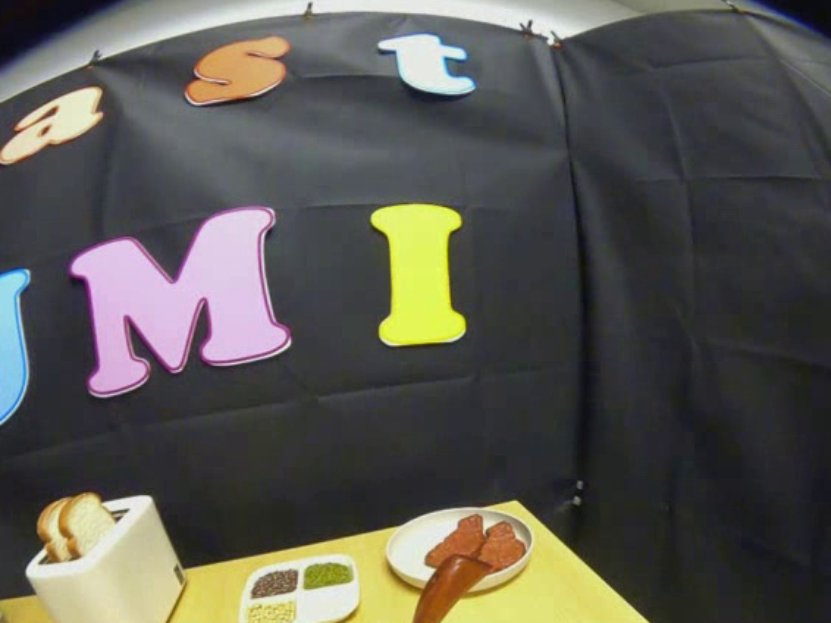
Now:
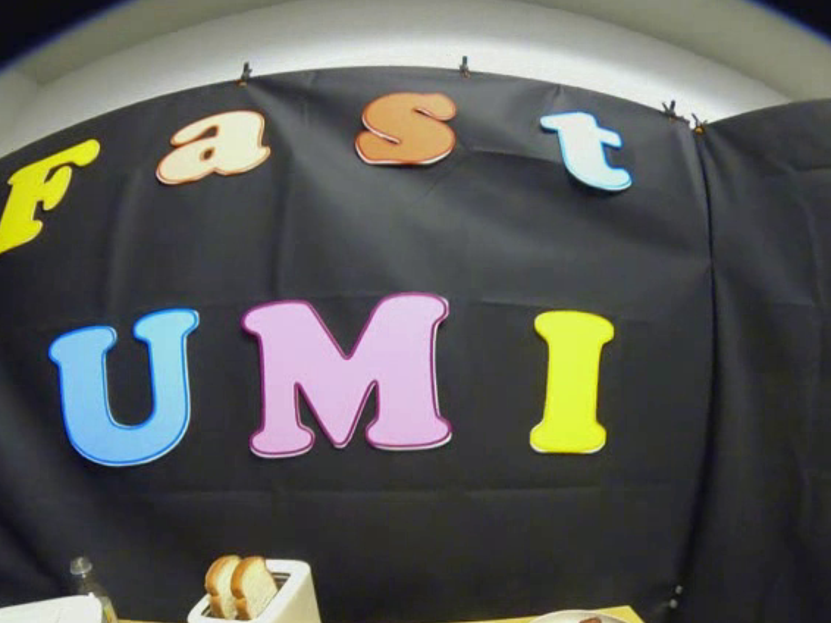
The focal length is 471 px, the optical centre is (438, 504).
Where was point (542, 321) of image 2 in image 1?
[379, 216]
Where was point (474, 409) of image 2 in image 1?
[314, 310]
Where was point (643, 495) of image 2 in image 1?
[518, 387]
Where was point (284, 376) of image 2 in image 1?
[112, 312]
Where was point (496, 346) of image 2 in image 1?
[332, 246]
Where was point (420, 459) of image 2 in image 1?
[263, 371]
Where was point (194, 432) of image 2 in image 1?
[34, 387]
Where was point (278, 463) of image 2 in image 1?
[119, 402]
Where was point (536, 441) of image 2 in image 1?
[386, 335]
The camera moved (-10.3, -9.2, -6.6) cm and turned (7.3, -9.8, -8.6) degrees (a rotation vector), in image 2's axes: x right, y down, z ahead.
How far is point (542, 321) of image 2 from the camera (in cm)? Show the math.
Match in image 1: (379, 216)
Lens distortion: too large to triangulate
Estimated depth ~ 82.2 cm
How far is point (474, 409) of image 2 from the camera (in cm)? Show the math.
Match in image 1: (314, 310)
Lens distortion: too large to triangulate
Estimated depth ~ 83.9 cm
